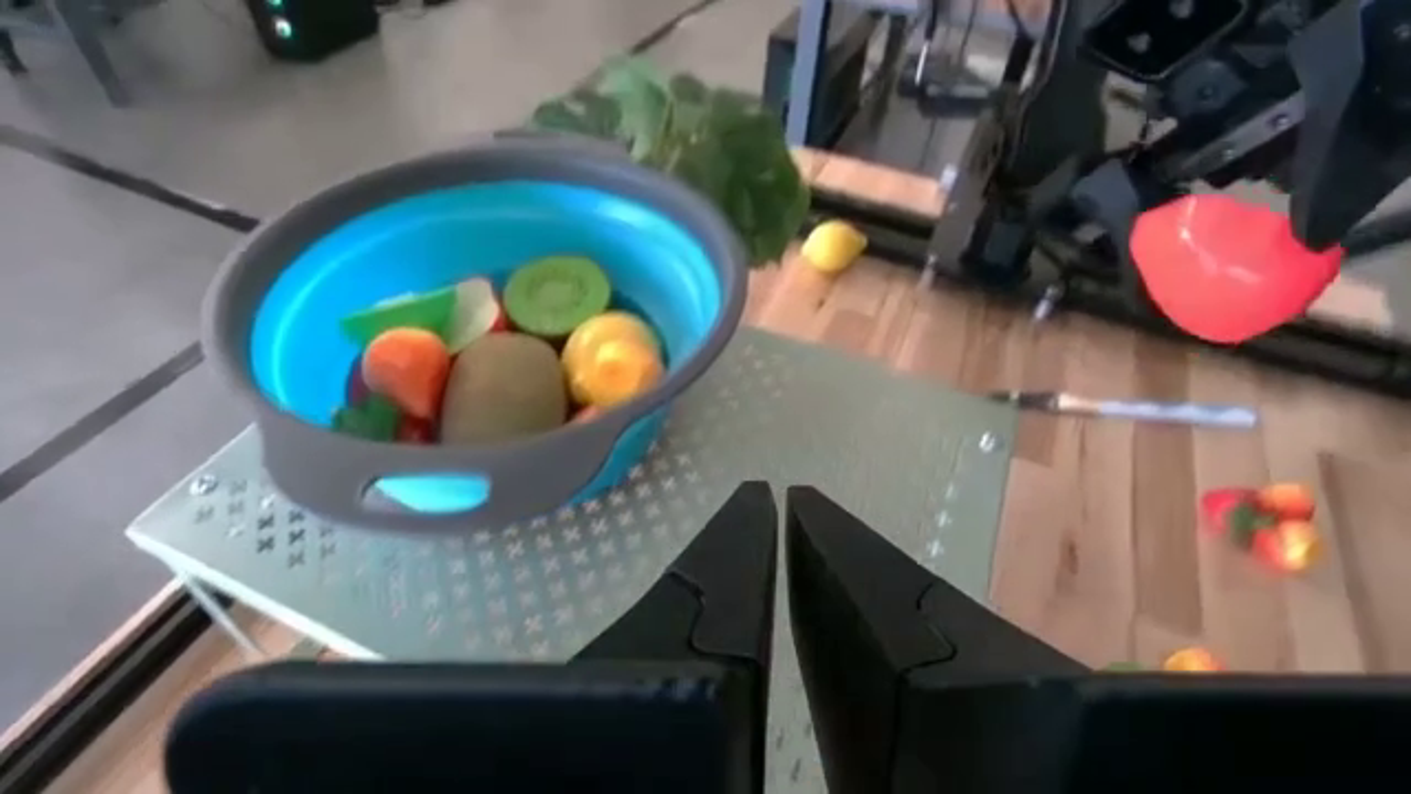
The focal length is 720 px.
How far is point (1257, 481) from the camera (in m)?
0.520
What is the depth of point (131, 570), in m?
1.348
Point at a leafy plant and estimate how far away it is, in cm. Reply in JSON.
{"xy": [697, 131], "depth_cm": 40.7}
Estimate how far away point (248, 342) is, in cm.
25.9
